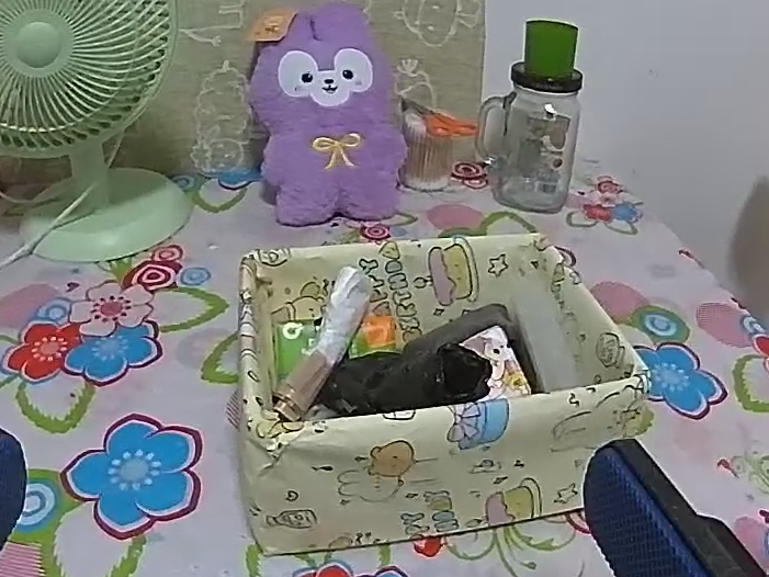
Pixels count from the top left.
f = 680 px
Is a leftward sweep from the image centre the one that risks meeting the green desk fan?
yes
Would a small pan to the right move the green desk fan closer to the edge of the picture?
yes
